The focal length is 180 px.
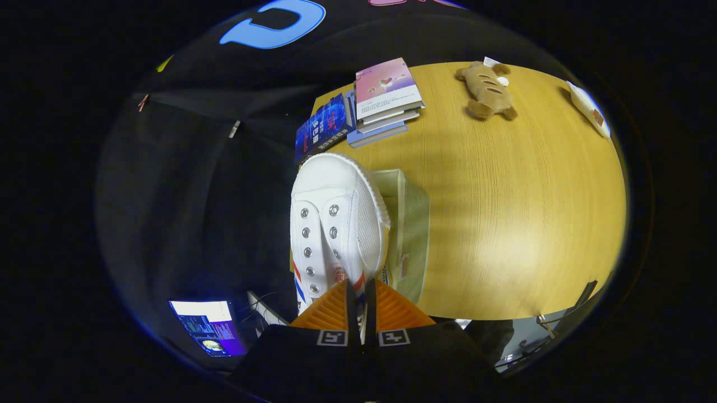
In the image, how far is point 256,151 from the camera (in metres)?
0.681

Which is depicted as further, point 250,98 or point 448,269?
point 250,98

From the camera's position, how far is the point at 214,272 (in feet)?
1.708

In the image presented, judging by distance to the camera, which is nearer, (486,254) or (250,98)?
(486,254)

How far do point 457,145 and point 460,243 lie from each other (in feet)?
0.578

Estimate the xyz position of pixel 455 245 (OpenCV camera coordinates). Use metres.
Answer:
(0.136, 0.062, 0.243)

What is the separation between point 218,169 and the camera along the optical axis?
1.856ft

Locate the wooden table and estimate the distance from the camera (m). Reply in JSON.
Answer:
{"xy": [504, 224], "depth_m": 0.201}

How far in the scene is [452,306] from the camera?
8.85 inches

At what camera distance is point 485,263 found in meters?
0.209

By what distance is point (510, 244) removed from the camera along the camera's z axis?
0.190 meters

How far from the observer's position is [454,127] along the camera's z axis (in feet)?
0.839

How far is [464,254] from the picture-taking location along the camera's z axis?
0.762 feet

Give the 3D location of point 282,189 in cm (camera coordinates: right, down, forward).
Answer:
(-36.4, -10.0, 77.1)

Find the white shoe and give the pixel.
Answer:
(336, 224)

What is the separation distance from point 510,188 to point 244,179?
0.845m

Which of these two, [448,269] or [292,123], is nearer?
[448,269]

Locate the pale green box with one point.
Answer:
(411,235)

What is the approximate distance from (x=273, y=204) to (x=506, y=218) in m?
0.801

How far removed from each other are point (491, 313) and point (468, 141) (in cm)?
31.2
